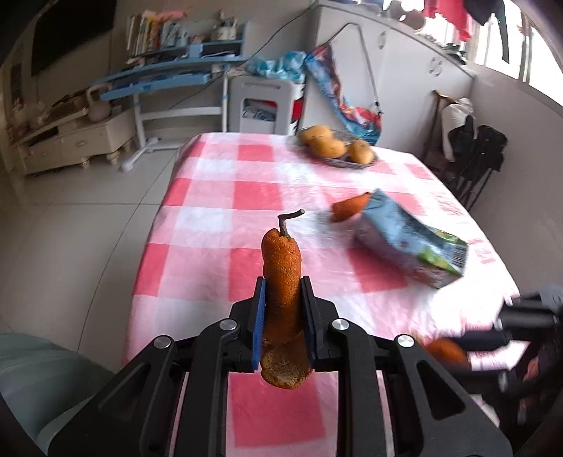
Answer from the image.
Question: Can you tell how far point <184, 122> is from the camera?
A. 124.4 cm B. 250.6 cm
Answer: A. 124.4 cm

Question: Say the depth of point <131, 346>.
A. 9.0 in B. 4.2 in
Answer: B. 4.2 in

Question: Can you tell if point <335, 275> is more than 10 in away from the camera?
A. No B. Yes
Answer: A. No

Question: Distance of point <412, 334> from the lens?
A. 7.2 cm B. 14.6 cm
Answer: B. 14.6 cm

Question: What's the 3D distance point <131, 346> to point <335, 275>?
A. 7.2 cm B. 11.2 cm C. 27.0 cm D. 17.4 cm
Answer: D. 17.4 cm

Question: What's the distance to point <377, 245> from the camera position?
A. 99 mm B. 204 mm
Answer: B. 204 mm

